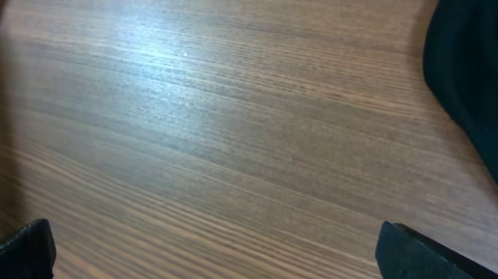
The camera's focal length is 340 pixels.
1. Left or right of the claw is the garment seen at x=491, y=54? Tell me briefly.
For the garment seen at x=491, y=54, it's right.
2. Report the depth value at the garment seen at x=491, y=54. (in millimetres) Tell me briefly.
222 millimetres from the camera.
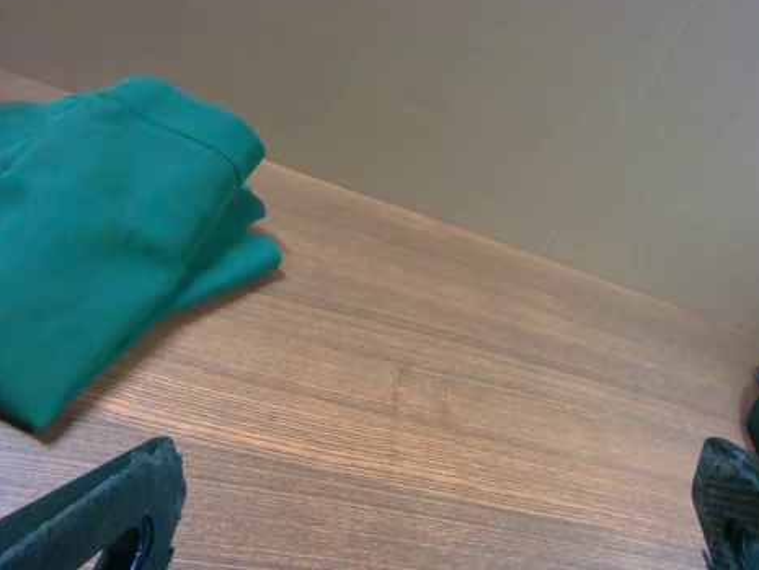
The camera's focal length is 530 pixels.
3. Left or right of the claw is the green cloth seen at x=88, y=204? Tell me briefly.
For the green cloth seen at x=88, y=204, it's left.
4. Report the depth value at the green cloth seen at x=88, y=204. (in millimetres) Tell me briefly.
299 millimetres from the camera.
